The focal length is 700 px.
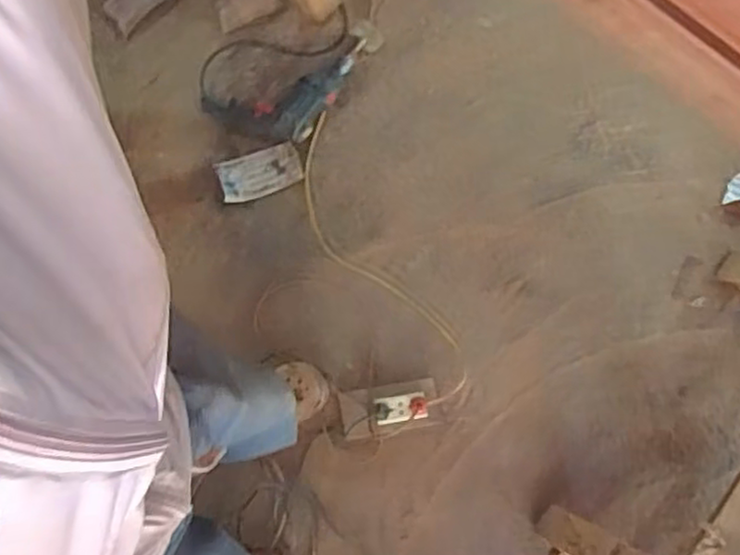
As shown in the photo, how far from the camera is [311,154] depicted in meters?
1.57

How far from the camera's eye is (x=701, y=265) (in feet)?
4.91

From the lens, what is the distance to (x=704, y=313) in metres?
1.47

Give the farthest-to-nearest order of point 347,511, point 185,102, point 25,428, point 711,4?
point 185,102
point 347,511
point 711,4
point 25,428

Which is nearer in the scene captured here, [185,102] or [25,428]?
[25,428]

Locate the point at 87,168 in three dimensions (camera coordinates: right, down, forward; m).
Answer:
(-0.100, -0.038, 0.246)

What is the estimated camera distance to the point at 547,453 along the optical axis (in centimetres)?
142.8

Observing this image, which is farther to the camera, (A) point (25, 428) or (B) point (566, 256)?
(B) point (566, 256)

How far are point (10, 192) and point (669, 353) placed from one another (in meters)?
1.45

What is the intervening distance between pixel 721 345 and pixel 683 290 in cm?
13.6

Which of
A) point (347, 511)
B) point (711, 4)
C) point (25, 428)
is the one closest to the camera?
point (25, 428)

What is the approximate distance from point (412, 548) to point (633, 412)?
0.53 m

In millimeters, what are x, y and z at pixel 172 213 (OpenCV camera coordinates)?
(-439, -143, 1551)

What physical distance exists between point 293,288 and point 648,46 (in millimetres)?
917

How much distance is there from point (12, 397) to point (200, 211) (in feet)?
4.58

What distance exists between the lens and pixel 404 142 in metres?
1.60

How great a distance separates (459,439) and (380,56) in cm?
88.4

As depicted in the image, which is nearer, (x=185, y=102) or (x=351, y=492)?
(x=351, y=492)

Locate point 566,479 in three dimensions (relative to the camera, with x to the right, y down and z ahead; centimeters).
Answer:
(39.9, 41.0, 141.4)

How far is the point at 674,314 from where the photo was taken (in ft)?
4.83

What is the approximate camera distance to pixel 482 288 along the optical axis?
4.975 ft

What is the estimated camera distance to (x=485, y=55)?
1.62 metres

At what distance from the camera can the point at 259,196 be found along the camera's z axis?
1559 millimetres
